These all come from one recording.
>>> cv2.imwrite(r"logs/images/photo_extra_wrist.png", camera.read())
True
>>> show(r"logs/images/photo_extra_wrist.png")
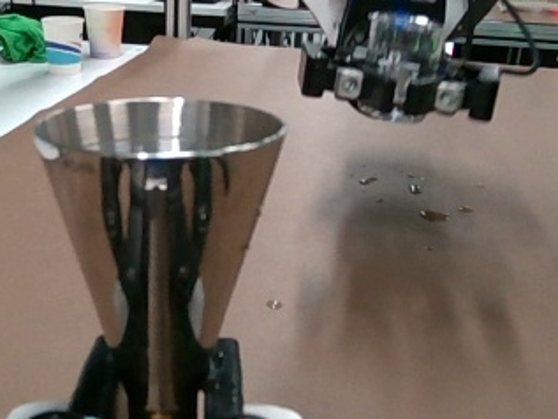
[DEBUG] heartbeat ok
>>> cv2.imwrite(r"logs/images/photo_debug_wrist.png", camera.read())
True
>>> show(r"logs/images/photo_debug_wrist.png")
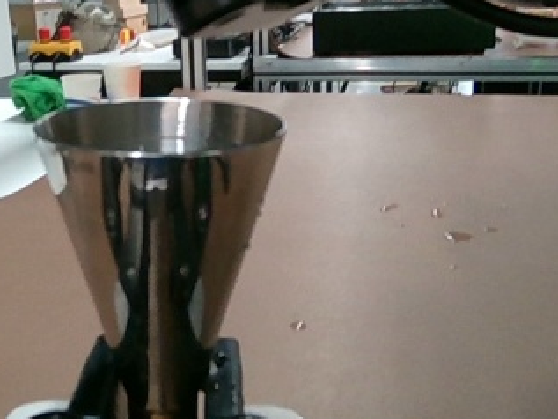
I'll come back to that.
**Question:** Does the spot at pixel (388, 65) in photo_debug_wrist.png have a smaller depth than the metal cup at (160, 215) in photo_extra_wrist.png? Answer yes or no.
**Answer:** No.

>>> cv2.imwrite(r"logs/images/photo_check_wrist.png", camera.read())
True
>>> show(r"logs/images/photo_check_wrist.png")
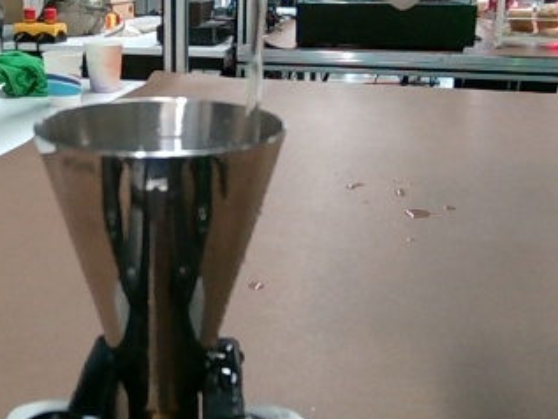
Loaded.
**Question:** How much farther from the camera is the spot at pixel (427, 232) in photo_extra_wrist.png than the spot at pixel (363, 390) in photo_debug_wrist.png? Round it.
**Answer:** 19cm.

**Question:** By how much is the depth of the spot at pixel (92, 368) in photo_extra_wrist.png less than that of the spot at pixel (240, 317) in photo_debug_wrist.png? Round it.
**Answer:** 32cm.

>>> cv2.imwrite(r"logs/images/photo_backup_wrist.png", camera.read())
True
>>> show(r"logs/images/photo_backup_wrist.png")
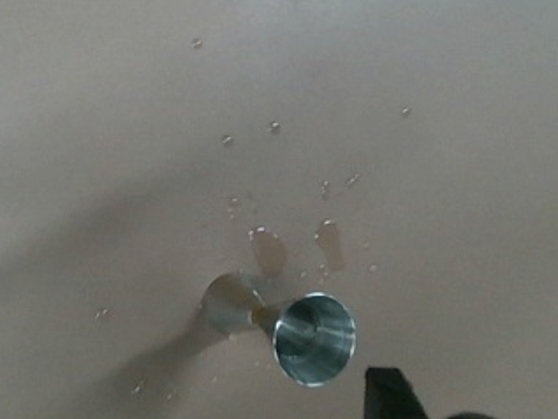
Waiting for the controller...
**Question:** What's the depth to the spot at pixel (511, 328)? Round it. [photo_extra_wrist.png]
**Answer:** About 45cm.

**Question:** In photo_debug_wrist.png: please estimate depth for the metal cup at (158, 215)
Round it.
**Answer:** About 11cm.

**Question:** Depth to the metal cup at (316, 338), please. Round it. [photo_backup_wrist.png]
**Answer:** About 38cm.

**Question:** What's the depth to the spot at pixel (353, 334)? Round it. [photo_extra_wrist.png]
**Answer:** About 43cm.

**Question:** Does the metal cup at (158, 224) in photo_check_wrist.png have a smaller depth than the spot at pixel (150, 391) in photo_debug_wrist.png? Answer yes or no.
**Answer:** Yes.

